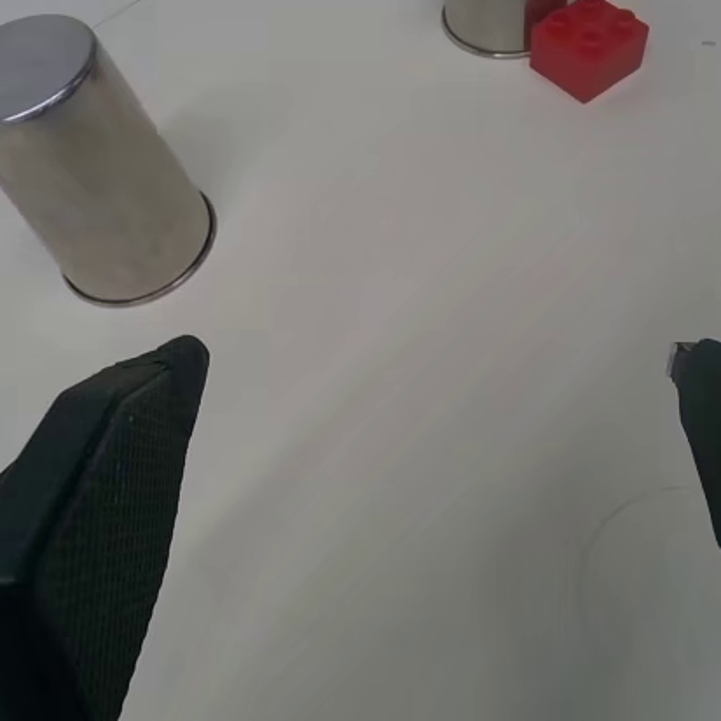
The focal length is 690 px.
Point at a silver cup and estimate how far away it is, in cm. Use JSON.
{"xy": [34, 93], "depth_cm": 18.7}
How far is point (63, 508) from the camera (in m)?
0.061
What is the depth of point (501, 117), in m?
0.262
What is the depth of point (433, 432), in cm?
19.9
